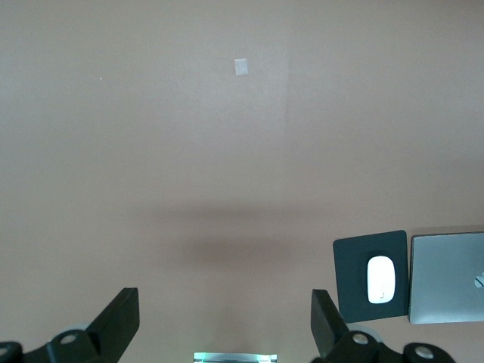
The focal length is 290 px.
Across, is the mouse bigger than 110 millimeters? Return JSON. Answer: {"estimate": false}
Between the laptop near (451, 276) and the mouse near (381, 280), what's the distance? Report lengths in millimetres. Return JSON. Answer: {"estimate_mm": 161}
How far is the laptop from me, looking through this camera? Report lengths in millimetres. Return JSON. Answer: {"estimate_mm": 645}
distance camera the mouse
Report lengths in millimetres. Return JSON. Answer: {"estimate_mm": 635}
